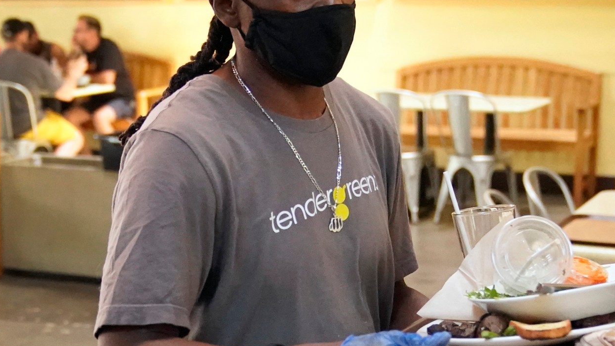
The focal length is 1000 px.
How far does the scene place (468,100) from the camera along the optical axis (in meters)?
6.27

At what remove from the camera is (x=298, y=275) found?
46.6 inches

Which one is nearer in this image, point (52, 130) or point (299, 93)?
point (299, 93)

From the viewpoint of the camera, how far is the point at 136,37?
9110 mm

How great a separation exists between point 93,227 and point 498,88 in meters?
3.63

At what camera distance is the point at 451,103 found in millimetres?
6337

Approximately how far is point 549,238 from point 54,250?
4.41 meters

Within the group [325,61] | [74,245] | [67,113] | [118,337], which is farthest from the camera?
[67,113]

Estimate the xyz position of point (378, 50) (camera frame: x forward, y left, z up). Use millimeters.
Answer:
(8099, -575, 991)

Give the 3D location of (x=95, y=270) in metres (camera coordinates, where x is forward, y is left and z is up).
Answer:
(5.27, 1.07, -0.50)

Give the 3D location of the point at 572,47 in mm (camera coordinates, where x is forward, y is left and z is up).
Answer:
(7382, -2000, 949)

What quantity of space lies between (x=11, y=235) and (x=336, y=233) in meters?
4.54

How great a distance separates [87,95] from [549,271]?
707cm

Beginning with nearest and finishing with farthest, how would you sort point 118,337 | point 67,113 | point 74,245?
point 118,337
point 74,245
point 67,113

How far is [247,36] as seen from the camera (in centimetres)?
124

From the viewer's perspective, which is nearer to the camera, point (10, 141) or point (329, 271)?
point (329, 271)

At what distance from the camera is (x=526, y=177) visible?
12.3 ft

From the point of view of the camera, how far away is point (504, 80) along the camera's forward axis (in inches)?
300

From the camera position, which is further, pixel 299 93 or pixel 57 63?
pixel 57 63

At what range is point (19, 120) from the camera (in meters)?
6.93

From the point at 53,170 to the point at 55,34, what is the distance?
4.51 m

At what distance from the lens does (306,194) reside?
1212 millimetres

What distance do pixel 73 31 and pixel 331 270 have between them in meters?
7.80
